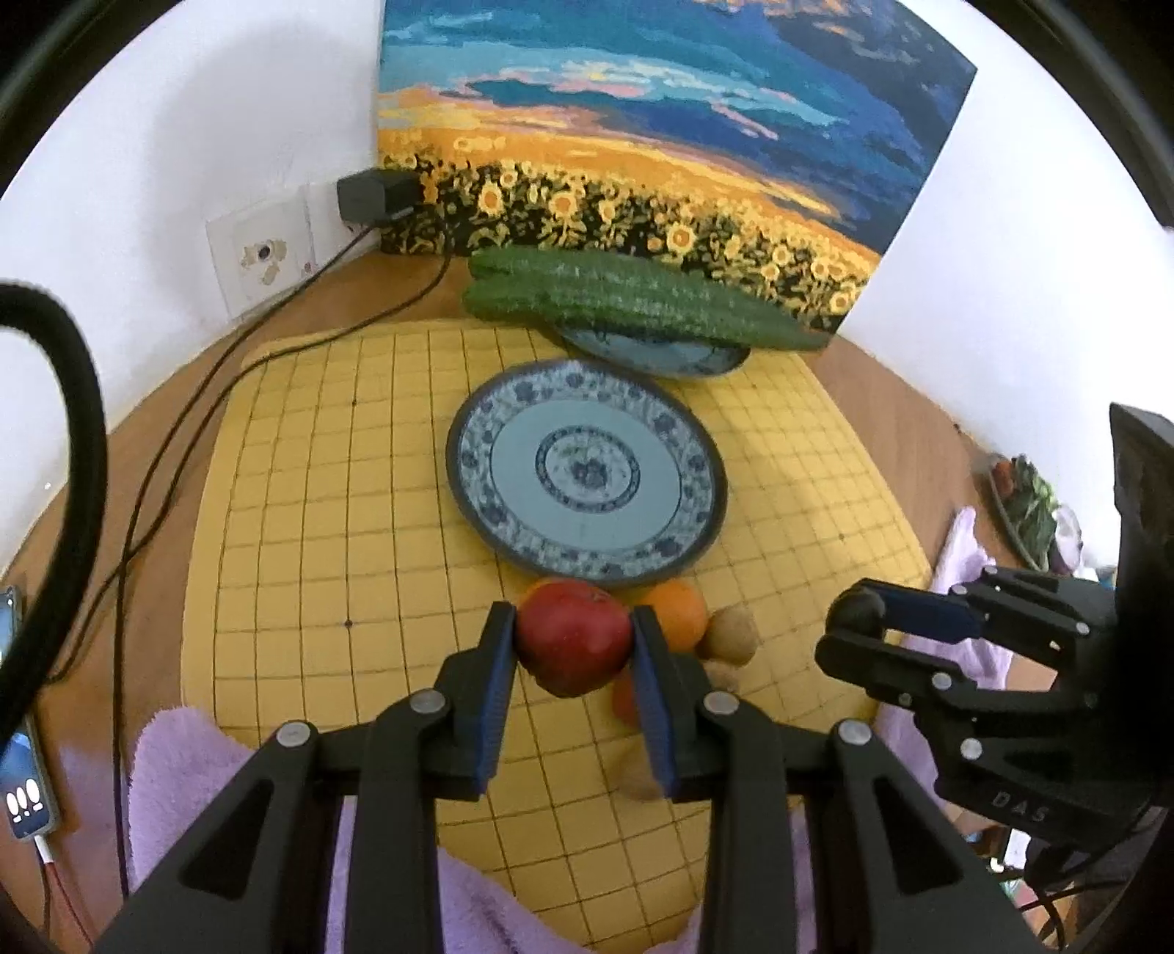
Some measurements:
To place the small red fruit at pixel <572, 634> at the sunflower painting, which direction across the image would it travel, left or right?
right
Compared with the blue-patterned plate at pixel <580, 472>, which side is the sunflower painting on in the image, left or right?
right
Would a 0.057 meters gap between the fingers be too small for the small red fruit at pixel <572, 634>? Write 1 for yes and 0 for no.
0
How do I get the orange round fruit at pixel <679, 607> to the location of the blue-patterned plate at pixel <580, 472>? Answer in camera directions: left/right, up/down, forward/back.
left: 0.038 meters, up: 0.058 meters and forward: 0.063 meters
Looking at the small red fruit at pixel <572, 634>, would the blue-patterned plate at pixel <580, 472> have to come closer to the camera or go farther from it to end up there?
closer
